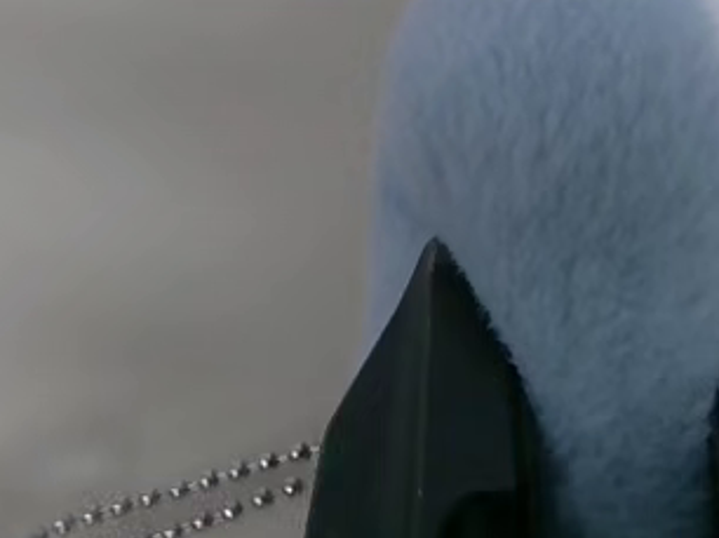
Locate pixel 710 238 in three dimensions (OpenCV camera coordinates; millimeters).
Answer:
(25, -2, 64)

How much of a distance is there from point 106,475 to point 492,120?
0.092 m

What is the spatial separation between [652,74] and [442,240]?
22 mm

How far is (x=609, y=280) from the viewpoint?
0.064 m

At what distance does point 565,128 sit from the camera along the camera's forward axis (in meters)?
0.064

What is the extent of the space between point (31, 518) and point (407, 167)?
89 millimetres

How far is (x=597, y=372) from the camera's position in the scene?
65 mm

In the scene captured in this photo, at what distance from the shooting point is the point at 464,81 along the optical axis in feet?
0.230

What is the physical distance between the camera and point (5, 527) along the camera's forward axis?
14.0 centimetres

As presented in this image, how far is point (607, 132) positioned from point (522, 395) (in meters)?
0.020

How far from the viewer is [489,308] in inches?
2.75

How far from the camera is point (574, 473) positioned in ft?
0.219

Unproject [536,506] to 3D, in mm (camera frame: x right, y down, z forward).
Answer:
(13, 17, 67)

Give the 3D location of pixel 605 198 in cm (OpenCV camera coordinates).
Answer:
(1.7, -0.5, 6.4)

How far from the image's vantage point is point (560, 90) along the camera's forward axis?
0.064m

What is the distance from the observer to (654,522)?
0.066 m
